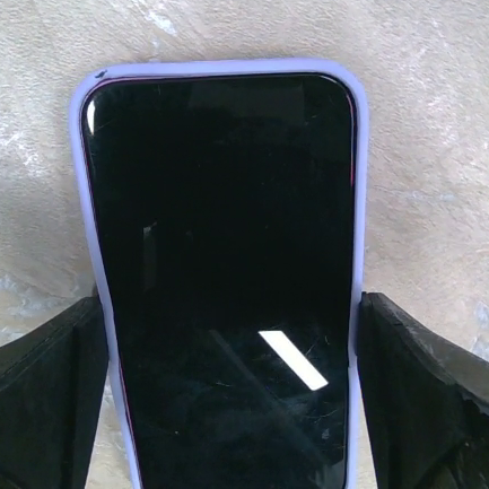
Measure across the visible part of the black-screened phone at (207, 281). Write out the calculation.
Physical size: about 7.1 cm
Endpoints: (106, 281), (351, 281)
Apparent size = 351 - 106 = 245 px
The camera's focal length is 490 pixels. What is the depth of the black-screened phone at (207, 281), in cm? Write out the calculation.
Depth = focal length * physical size / apparent size = 490 * 7.1 / 245 = 14.2 cm
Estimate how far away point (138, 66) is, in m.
0.13
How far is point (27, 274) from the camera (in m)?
0.14
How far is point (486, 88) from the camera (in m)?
0.14
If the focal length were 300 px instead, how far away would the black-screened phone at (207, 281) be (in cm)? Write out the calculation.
Depth = focal length * physical size / apparent size = 300 * 7.1 / 245 = 8.7 cm
